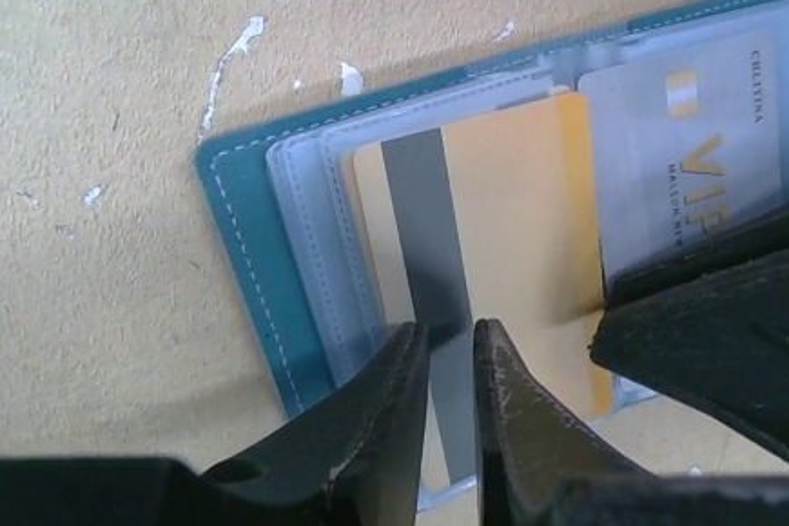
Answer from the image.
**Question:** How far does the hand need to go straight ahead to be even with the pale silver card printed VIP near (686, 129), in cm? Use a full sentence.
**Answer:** Along the gripper's pointing direction, the pale silver card printed VIP near (686, 129) lies ahead of the fingertips by 4.8 centimetres.

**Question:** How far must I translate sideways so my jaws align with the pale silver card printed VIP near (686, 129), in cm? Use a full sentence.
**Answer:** The lateral shift required before the jaws line up with the pale silver card printed VIP near (686, 129) is 5.6 centimetres right.

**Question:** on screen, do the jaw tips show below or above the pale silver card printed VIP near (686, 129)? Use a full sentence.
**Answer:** In the camera image, the jaw tips are below the pale silver card printed VIP near (686, 129).

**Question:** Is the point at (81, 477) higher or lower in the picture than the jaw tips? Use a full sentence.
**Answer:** In the picture, the point at (81, 477) appears lower than the jaw tips.

